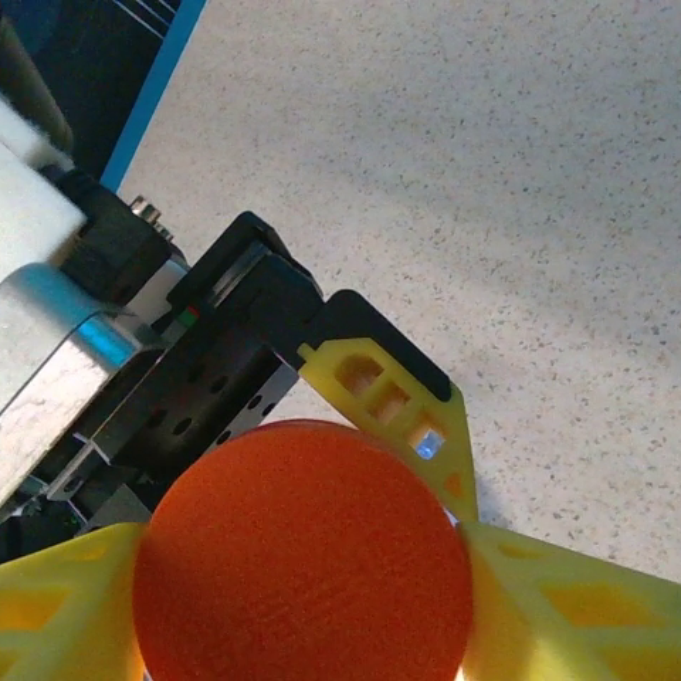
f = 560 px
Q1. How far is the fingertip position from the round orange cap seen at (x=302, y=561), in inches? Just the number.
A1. 0.6

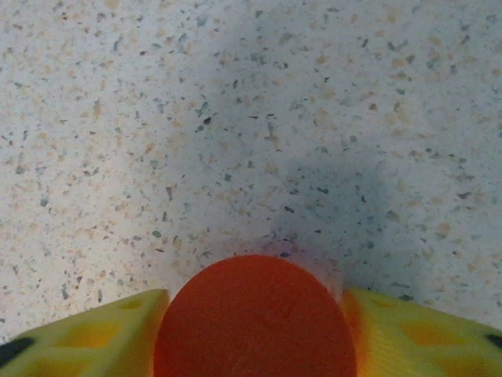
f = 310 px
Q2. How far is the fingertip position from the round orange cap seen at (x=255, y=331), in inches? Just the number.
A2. 0.7

